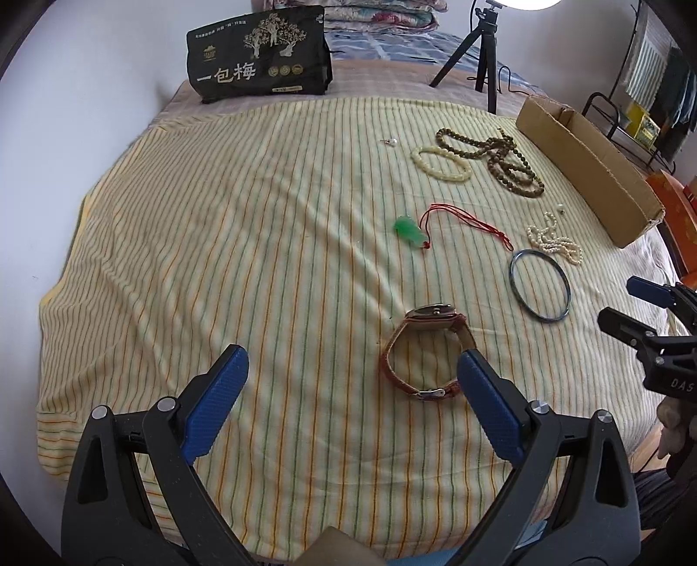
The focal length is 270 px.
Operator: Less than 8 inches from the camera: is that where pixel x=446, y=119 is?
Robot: no
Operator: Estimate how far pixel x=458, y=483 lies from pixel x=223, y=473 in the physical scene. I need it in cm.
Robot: 14.4 centimetres
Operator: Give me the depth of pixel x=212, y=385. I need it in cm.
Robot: 7.6 centimetres
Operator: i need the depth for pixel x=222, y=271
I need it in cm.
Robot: 18.5 centimetres
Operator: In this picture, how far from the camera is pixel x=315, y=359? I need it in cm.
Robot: 15.9 centimetres
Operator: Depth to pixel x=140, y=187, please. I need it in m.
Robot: 0.230 metres
